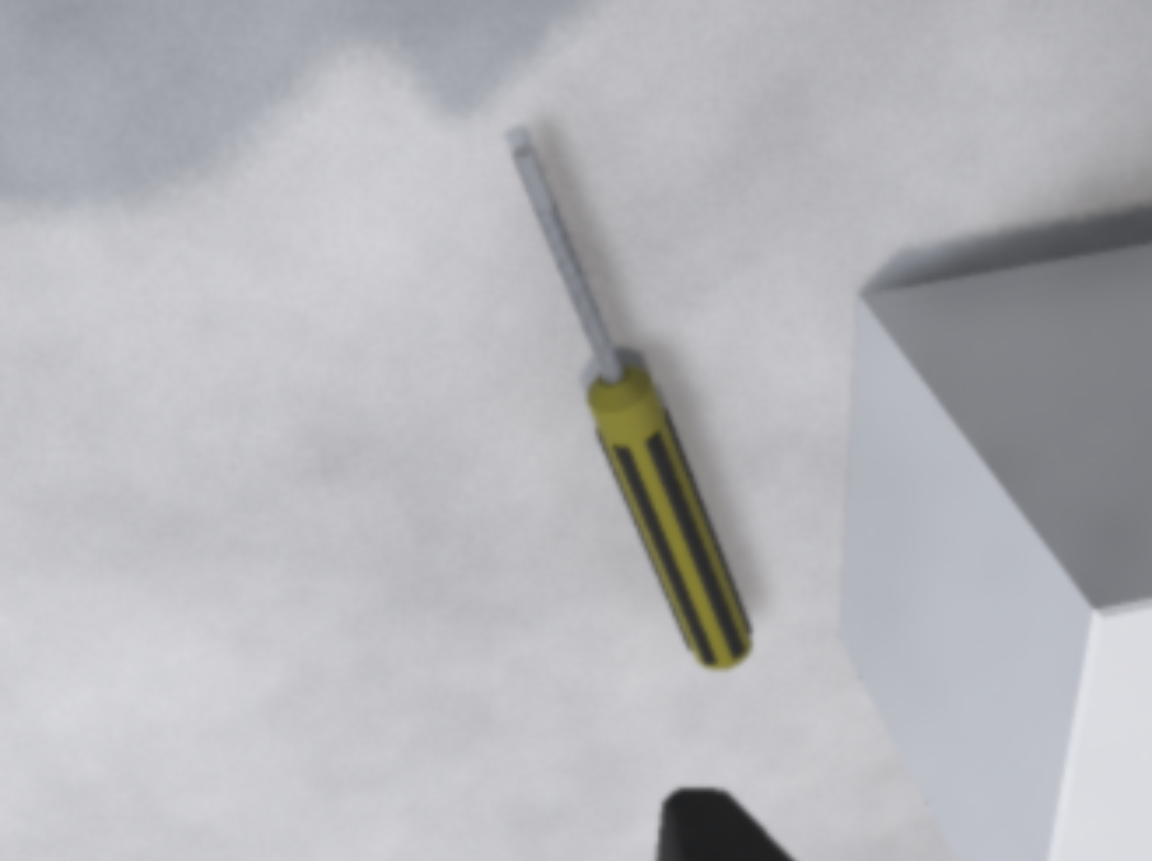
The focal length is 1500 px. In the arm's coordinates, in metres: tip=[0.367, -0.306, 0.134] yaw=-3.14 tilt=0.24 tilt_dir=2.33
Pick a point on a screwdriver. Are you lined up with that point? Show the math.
Screwdriver: at (649, 463)
Spot straight below the gripper: (236, 199)
Error right in the image ~ 0.064 m
Error up in the image ~ -0.044 m
Image right, in the arm's axes = (cos(yaw), sin(yaw)) = (cos(-3.14), sin(-3.14)) = (-1.000, -0.002)
Image up, in the arm's axes = (-sin(yaw), cos(yaw)) = (0.002, -1.000)
Move = error right * image right + error up * image up = 0.064 * (-1.000, -0.002) + (-0.044) * (0.002, -1.000) = (-0.064, 0.044) m
Target = tip + move = (0.367, -0.306) + (-0.064, 0.044) = (0.303, -0.262) m
Length of the move = sqrt((-0.064)**2 + 0.044**2) = 0.078 m
Lined up (within 0.02 m)? 0.078 >= 0.02, so no
